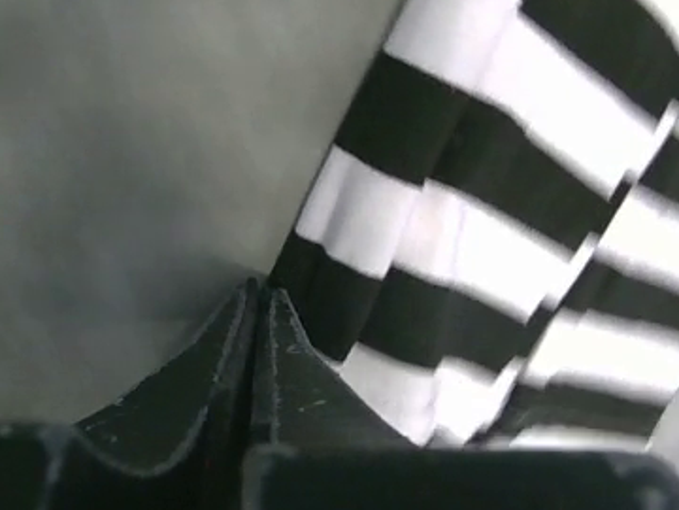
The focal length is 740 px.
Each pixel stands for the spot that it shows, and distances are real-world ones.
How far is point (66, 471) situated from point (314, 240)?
0.384 ft

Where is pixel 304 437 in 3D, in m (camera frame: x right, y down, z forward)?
(-0.004, 0.019, 0.077)

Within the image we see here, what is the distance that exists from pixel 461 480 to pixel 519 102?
13.5 cm

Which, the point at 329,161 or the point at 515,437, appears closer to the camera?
the point at 329,161

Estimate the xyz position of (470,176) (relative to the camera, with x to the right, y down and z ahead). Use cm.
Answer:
(2.8, -1.7, 16.0)

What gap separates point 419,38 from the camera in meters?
0.137

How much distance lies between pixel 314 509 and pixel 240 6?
0.103m

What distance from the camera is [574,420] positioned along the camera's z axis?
25.0 cm

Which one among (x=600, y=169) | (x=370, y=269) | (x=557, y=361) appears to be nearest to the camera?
(x=370, y=269)

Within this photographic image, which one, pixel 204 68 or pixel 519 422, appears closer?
pixel 204 68

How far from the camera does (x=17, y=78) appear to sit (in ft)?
0.345

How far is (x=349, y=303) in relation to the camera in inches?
6.13

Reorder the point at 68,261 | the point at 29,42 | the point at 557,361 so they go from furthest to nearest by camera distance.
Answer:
the point at 557,361, the point at 68,261, the point at 29,42

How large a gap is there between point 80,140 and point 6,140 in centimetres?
1.1

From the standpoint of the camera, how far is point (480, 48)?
0.462 feet

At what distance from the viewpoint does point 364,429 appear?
8.0cm

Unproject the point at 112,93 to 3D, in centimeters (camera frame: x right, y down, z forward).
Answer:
(-3.6, -2.6, 11.5)

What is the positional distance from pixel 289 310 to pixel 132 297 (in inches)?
1.23

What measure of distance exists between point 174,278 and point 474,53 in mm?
71

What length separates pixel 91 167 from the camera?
0.119 meters

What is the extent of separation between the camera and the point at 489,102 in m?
0.152

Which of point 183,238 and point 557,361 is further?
point 557,361

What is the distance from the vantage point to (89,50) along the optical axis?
109mm
